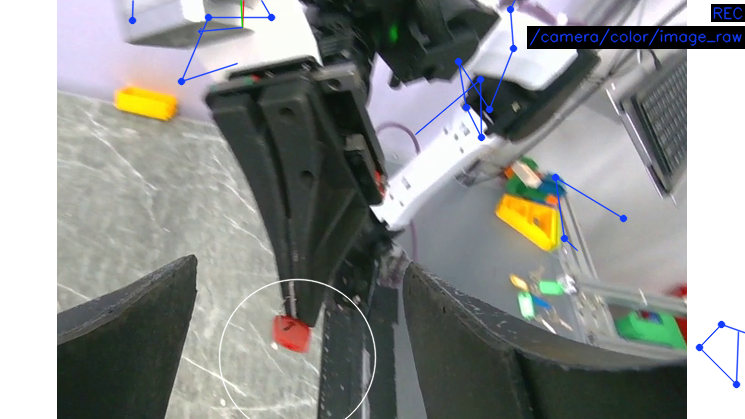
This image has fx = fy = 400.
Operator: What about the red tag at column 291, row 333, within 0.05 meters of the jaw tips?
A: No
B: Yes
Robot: A
